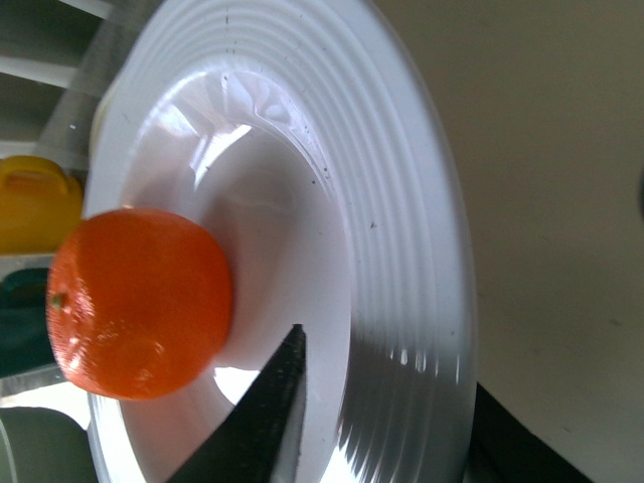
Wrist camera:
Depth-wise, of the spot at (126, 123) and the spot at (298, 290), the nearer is the spot at (298, 290).
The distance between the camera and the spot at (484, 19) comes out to 4.2 in.
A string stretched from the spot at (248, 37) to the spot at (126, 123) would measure 3.7 in.
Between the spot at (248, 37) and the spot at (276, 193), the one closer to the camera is the spot at (248, 37).
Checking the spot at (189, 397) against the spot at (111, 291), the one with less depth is the spot at (111, 291).
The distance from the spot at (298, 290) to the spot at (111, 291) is 2.4 in.
